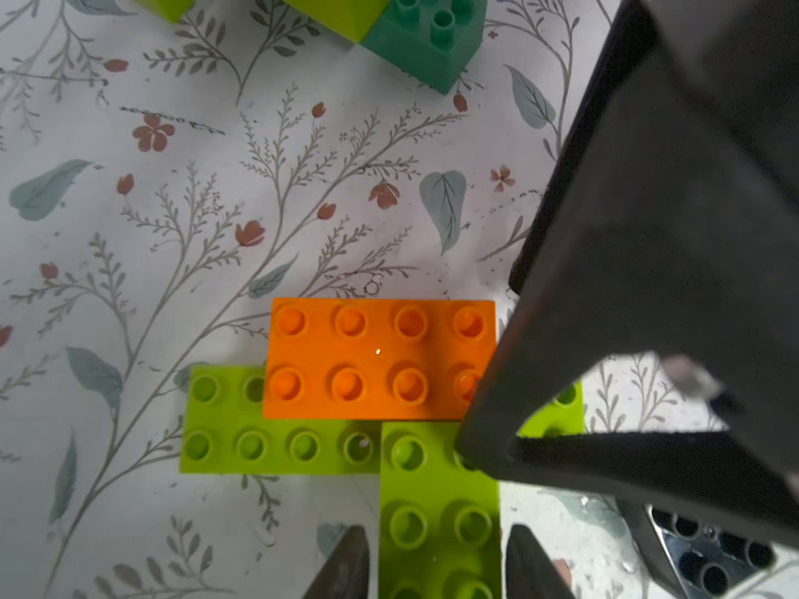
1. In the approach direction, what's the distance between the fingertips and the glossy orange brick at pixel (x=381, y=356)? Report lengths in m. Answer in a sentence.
In the gripper's forward direction, the gap from the tips to the glossy orange brick at pixel (x=381, y=356) measures 0.025 m.
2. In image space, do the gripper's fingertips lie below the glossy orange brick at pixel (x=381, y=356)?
Yes.
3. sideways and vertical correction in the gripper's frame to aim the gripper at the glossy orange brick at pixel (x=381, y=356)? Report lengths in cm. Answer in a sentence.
To line the gripper up with the glossy orange brick at pixel (x=381, y=356) in its own frame, it should move 1.7 cm to the left and 3.7 cm up.
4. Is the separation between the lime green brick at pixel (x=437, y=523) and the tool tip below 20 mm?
Yes
